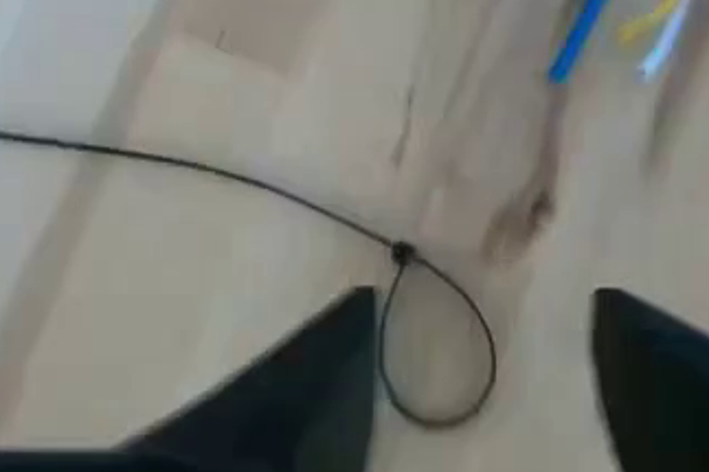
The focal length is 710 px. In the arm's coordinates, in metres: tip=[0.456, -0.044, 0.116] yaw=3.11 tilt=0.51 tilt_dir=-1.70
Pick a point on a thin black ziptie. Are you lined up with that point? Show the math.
Thin black ziptie: pixel (431, 341)
Where the gripper would land: (430, 325)
Offset right in the picture ~ 0.000 m
Offset up in the picture ~ -0.005 m
Picture right, in the arm's axes = (cos(yaw), sin(yaw)) = (cos(3.11), sin(3.11)) = (-1.000, 0.032)
Picture up, in the arm's axes = (-sin(yaw), cos(yaw)) = (-0.032, -1.000)
Move = offset right * picture right + offset up * picture up = 0.000 * (-1.000, 0.032) + (-0.005) * (-0.032, -1.000) = (0.000, 0.005) m
Target = tip + move = (0.456, -0.044) + (0.000, 0.005) = (0.456, -0.039) m
Length of the move = sqrt(0.000**2 + 0.005**2) = 0.005 m
Lined up (within 0.02 m)? 0.005 < 0.02, so yes
